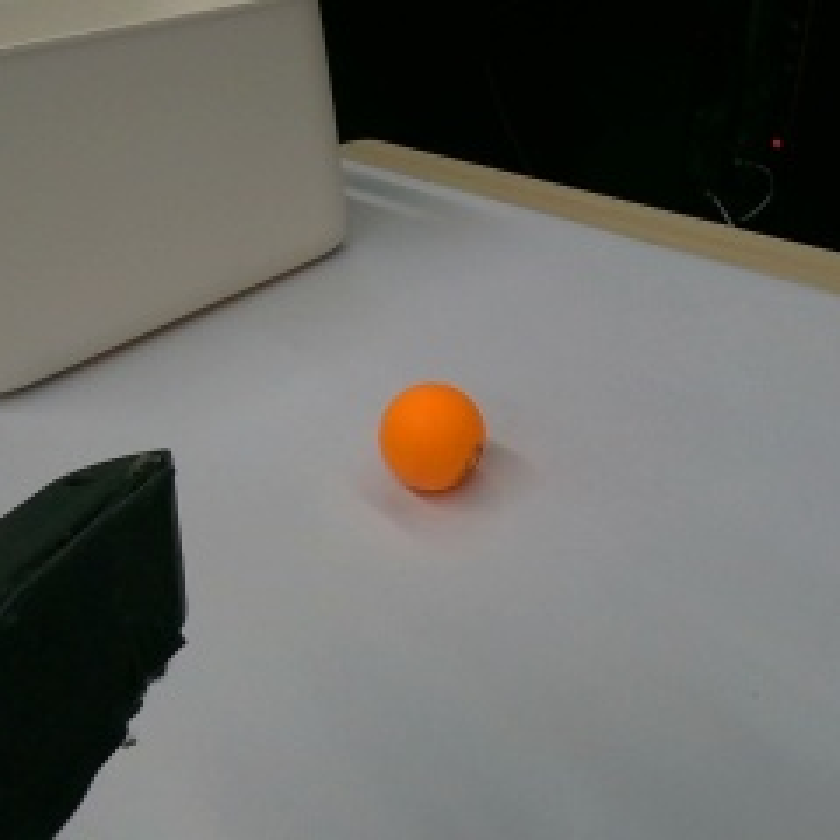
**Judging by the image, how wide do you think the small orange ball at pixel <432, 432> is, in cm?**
3.8 cm

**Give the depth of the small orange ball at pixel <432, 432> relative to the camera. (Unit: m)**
0.269 m

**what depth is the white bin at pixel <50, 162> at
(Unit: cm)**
33.0 cm

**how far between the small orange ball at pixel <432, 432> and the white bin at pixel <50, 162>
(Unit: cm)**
21.5 cm

